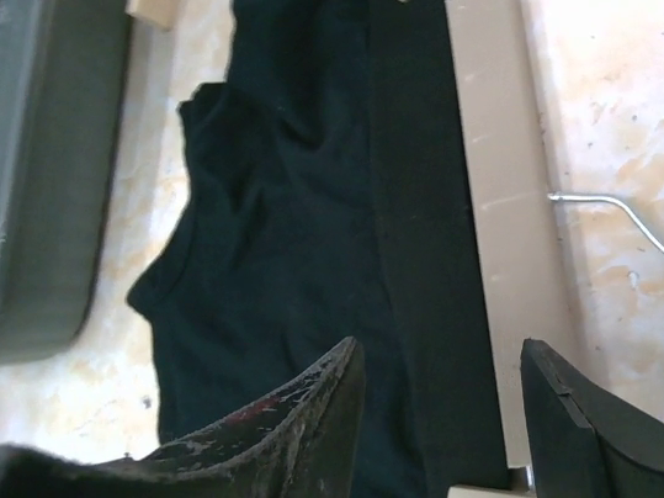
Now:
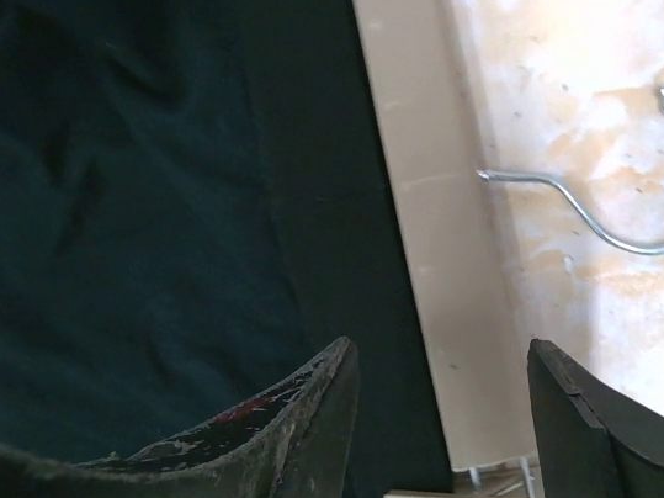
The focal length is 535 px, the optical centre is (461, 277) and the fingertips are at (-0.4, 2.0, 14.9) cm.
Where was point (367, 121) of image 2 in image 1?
[457, 154]
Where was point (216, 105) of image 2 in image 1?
[344, 146]
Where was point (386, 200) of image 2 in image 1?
[467, 218]
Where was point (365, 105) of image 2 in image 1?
[457, 141]
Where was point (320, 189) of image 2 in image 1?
[413, 208]
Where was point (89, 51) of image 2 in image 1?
[267, 114]
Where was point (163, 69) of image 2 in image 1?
[312, 123]
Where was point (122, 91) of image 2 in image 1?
[285, 141]
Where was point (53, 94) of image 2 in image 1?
[242, 147]
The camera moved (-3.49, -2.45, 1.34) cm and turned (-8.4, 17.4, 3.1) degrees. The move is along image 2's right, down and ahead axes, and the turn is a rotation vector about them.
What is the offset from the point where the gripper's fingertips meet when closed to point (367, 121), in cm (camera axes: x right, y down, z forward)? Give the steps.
Match in image 1: (457, 154)
Lens distortion: small
Without the rotation = (457, 154) rotated by (8.4, -17.4, -3.1) degrees = (275, 63)
Shift in x = 275 − 367 = -92 px
Pixels from centre = 275 − 461 = -186 px
Depth = (focal length × move right − pixels from centre × move ahead) / shift = (535 × (-3.49) − (-186) × 1.34) / (-92) = (-1867.15 − (-249.24)) / (-92) = -1617.91 / (-92) = 17.6 cm
Right of the camera = (x − centre x) × depth / focal length = (367 − 461) × 17.6 / 535 = -3.1 cm
Down from the camera = (y − centre y) × depth / focal length = (121 − 277) × 17.6 / 535 = -5.1 cm
Offset = (right, down, depth) − fingertips = (-3.1, -5.1, 17.6) − (-0.4, 2.0, 14.9) = (-2.7, -7.1, 2.7) cm
Between the fingers? no
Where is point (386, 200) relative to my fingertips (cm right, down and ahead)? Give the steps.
Match in image 1: (467, 218)
Lens distortion: small
Without the rotation = (467, 218) rotated by (8.4, -17.4, -3.1) degrees = (292, 136)
Shift in x = 292 − 386 = -94 px
Pixels from centre = 292 − 461 = -169 px
Depth = (focal length × move right − pixels from centre × move ahead) / shift = (535 × (-3.49) − (-169) × 1.34) / (-94) = (-1867.15 − (-226.46)) / (-94) = -1640.69 / (-94) = 17.5 cm
Right of the camera = (x − centre x) × depth / focal length = (386 − 461) × 17.5 / 535 = -2.5 cm
Down from the camera = (y − centre y) × depth / focal length = (200 − 277) × 17.5 / 535 = -2.5 cm
Offset = (right, down, depth) − fingertips = (-2.5, -2.5, 17.5) − (-0.4, 2.0, 14.9) = (-2.1, -4.5, 2.6) cm
Between the fingers? no
